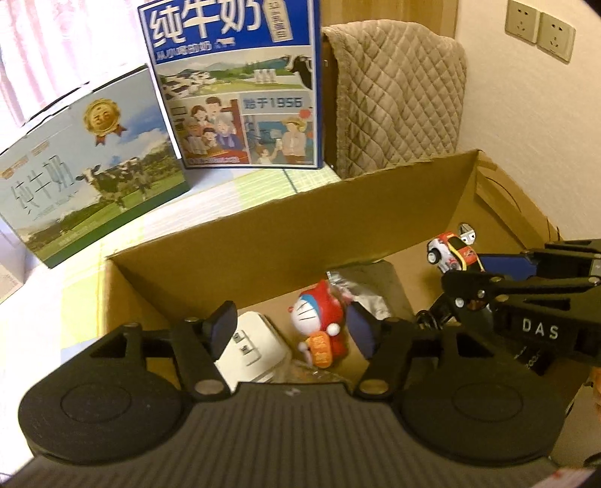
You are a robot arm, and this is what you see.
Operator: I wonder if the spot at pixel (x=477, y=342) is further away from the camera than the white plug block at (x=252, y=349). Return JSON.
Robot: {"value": false}
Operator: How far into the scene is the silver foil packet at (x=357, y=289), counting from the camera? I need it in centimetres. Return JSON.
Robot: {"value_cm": 22.7}
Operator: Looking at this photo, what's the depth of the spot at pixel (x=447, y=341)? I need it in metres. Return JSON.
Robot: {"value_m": 0.077}
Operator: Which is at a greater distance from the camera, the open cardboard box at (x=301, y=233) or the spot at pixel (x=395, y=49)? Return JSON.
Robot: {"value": "spot at pixel (x=395, y=49)"}
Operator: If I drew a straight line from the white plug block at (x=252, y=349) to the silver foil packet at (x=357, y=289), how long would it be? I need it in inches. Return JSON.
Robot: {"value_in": 3.9}
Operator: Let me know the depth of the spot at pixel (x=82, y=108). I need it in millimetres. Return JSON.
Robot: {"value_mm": 220}
